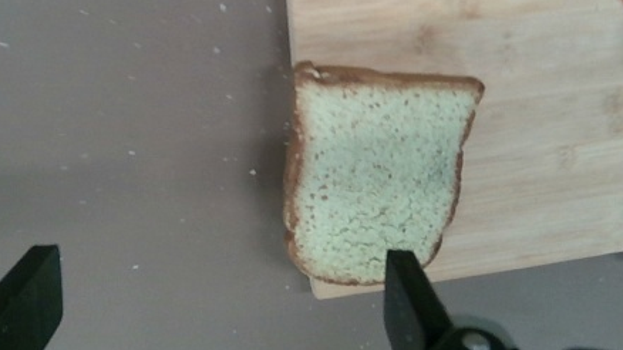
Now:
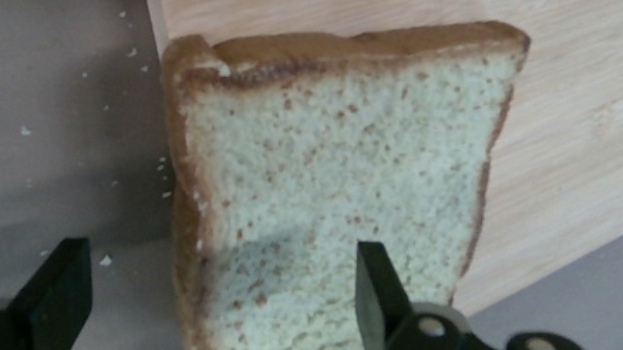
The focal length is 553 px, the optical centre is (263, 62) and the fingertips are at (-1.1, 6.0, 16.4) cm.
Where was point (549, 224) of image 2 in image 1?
[530, 223]
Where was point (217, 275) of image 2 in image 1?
[304, 175]
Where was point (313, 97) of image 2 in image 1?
[357, 95]
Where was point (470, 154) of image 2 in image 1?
[448, 145]
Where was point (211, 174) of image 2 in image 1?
[306, 121]
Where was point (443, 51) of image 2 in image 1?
[427, 84]
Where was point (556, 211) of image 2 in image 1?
[535, 215]
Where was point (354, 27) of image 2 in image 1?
[387, 69]
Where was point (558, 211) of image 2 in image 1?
[536, 215]
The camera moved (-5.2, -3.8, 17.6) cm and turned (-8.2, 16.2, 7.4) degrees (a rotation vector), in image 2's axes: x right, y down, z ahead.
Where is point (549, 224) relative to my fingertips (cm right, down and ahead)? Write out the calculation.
Same point in image 1: (530, 223)
Lens distortion: small
With the camera's turn undone = (530, 223) rotated by (8.2, -16.2, -7.4) degrees = (363, 108)
Parallax in x = 363 - 549 = -186 px
Pixels from centre = 363 - 263 = 100 px
Depth = (focal length * move right - pixels from centre * move ahead) / parallax = (553 * (-5.2) - 100 * 17.6) / (-186) = (-2875.6 - 1760) / (-186) = -4635.6 / (-186) = 24.9 cm
Right of the camera ≈ 13.0 cm
Down from the camera ≈ 7.4 cm
Offset = (right, down, depth) - fingertips = (13.0, 7.4, 24.9) - (-1.1, 6.0, 16.4) = (14.1, 1.4, 8.5) cm
Between the fingers? no
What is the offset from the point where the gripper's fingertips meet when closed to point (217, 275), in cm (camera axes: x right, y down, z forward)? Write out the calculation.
Same point in image 1: (304, 175)
Lens distortion: small
With the camera's turn undone = (304, 175) rotated by (8.2, -16.2, -7.4) degrees = (156, 99)
Parallax in y = 99 - 275 = -176 px
Pixels from centre = 99 - 62 = 37 px
Depth = (focal length * move down - pixels from centre * move ahead) / parallax = (553 * (-3.8) - 37 * 17.6) / (-176) = (-2101.4 - 651.2) / (-176) = -2752.6 / (-176) = 15.6 cm
Right of the camera = (x - centre x) * depth / focal length = (217 - 263) * 15.6 / 553 = -1.3 cm
Down from the camera = (y - centre y) * depth / focal length = (275 - 62) * 15.6 / 553 = 6.0 cm
Offset = (right, down, depth) - fingertips = (-1.3, 6.0, 15.6) - (-1.1, 6.0, 16.4) = (-0.2, 0.0, -0.8) cm
Between the fingers? yes
